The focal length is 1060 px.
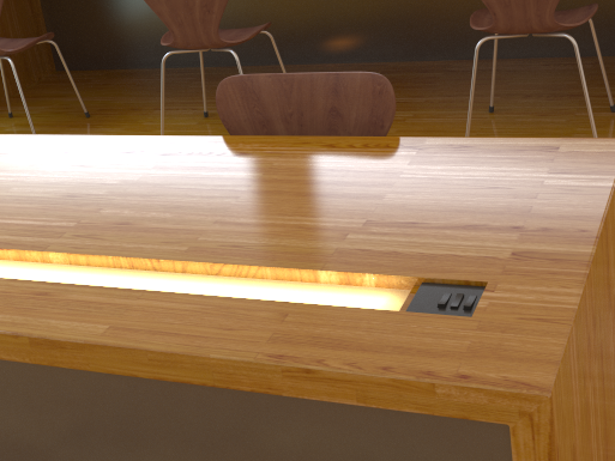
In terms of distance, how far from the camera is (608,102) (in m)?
3.70

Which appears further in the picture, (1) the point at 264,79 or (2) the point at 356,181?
(1) the point at 264,79

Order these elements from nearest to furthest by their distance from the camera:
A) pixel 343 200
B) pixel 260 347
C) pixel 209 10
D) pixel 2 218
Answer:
pixel 260 347, pixel 343 200, pixel 2 218, pixel 209 10

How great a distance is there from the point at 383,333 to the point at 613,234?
0.48 metres

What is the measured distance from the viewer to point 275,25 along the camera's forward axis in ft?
15.1

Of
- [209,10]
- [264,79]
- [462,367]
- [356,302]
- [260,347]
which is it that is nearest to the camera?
[462,367]

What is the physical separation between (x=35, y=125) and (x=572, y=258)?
3320 mm

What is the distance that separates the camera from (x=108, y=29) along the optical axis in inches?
194

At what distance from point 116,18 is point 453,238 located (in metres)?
3.64

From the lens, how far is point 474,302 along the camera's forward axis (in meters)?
1.42

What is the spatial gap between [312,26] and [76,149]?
252cm

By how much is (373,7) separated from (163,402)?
3202mm

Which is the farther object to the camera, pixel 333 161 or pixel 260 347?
pixel 333 161

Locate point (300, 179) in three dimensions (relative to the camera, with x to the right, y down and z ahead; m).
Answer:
(-0.01, -0.09, 1.86)

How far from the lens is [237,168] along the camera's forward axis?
1951 millimetres

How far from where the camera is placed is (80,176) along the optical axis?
2.03 meters

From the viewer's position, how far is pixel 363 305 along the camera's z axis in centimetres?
148

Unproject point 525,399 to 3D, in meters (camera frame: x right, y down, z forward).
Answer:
(0.24, 0.19, 1.22)

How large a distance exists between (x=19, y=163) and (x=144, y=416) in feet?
2.80

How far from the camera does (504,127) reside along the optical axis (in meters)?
3.62

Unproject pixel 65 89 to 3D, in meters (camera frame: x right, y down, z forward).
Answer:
(-1.12, -0.65, 4.84)

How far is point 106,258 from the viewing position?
5.54 feet

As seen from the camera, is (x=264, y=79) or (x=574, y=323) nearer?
(x=574, y=323)
